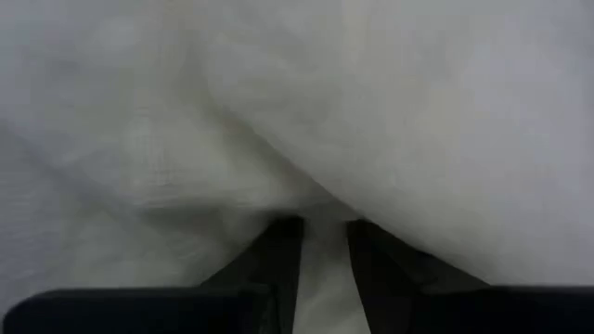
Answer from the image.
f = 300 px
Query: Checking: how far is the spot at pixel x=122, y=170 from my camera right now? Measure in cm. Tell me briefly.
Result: Measured from the camera, the spot at pixel x=122, y=170 is 8.7 cm away.
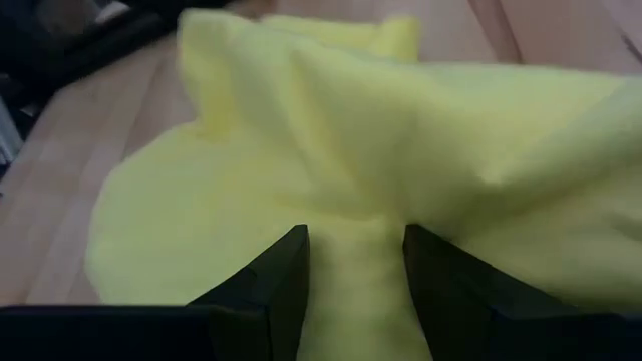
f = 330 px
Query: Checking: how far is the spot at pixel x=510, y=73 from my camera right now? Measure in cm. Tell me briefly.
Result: Measured from the camera, the spot at pixel x=510, y=73 is 10.1 cm away.
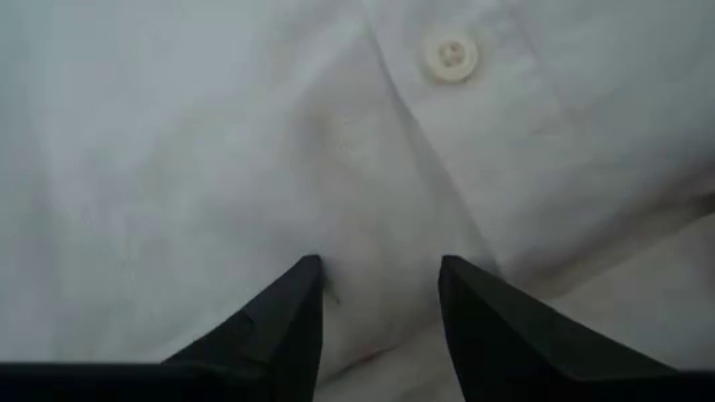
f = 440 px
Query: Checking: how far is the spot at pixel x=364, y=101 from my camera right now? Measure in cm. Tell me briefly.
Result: Measured from the camera, the spot at pixel x=364, y=101 is 12.3 cm away.
